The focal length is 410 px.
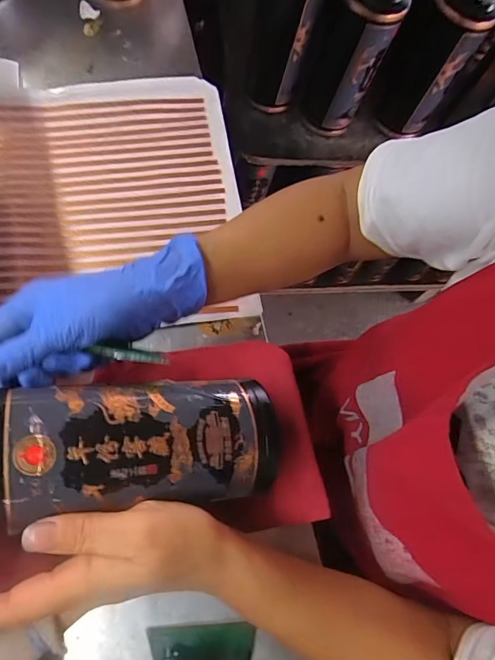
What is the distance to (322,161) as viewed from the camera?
2.098 ft

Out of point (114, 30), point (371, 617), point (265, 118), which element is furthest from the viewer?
point (265, 118)

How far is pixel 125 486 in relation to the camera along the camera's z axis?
0.211 m

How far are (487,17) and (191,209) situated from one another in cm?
42.4

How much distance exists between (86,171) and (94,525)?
37.3 cm

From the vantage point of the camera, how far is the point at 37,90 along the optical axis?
18.43 inches

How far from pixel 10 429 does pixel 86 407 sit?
0.038 m

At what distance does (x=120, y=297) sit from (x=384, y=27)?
474 millimetres

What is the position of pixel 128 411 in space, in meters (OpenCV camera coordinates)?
(-0.067, 0.046, 0.223)

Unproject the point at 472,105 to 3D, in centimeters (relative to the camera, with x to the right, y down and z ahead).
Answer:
(30.0, -29.9, 62.0)

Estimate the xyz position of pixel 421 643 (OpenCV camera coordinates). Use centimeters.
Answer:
(10.8, 19.8, 25.5)

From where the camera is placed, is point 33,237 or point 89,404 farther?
point 33,237

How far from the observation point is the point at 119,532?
19.5 cm

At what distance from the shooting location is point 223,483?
23.7 cm

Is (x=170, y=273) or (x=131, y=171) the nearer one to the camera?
(x=170, y=273)

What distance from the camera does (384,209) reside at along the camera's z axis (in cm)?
31.3

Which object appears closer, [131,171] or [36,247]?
[36,247]

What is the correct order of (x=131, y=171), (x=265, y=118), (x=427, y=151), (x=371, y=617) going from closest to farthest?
(x=371, y=617)
(x=427, y=151)
(x=131, y=171)
(x=265, y=118)

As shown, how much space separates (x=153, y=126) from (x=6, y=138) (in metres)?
0.158

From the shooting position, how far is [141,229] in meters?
0.424

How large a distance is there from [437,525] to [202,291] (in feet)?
0.693

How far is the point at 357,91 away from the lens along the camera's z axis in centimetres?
59.0

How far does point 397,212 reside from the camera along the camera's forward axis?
30.8cm
